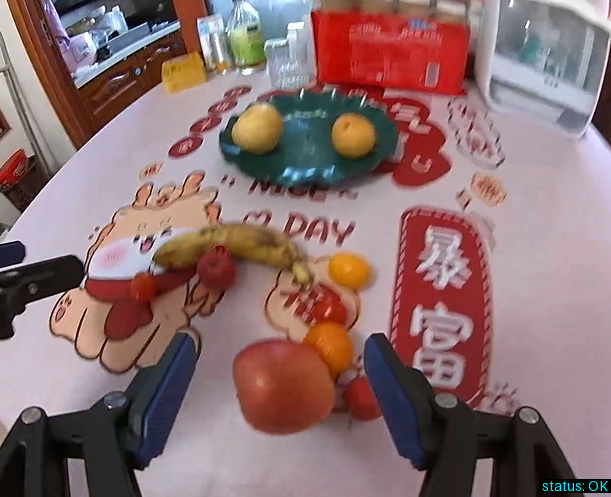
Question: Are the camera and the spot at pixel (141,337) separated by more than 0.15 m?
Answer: Yes

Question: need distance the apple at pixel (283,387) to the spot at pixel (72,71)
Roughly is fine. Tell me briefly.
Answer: About 1.60 m apart.

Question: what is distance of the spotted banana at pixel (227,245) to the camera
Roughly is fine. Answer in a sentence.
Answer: It's 0.27 m away.

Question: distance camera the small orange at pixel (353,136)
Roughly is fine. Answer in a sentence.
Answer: It's about 0.34 m away.

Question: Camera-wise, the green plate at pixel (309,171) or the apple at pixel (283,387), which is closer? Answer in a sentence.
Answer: The apple is in front.

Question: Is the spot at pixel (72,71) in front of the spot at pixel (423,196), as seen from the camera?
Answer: No

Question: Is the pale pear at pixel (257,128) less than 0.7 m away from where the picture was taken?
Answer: Yes

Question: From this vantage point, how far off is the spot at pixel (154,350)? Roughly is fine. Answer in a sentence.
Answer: The depth is 0.24 m.

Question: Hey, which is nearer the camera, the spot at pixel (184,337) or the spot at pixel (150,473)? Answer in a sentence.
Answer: I'd say the spot at pixel (184,337).

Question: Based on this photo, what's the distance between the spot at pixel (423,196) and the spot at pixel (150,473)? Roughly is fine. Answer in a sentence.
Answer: My estimate is 0.38 m.

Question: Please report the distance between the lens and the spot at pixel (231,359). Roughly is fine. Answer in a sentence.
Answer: The depth is 0.23 m.

